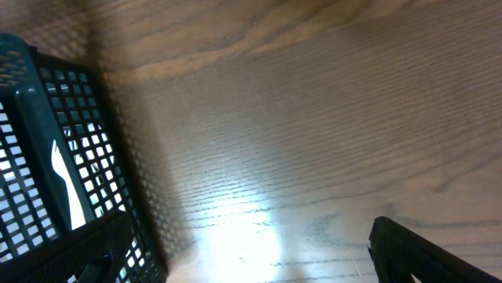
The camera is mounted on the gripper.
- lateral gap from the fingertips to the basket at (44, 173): 23.6 centimetres left
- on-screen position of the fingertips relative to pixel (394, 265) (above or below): above
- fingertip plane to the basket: 17.5 centimetres
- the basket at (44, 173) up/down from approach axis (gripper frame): 8.4 centimetres down
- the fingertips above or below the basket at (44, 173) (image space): below
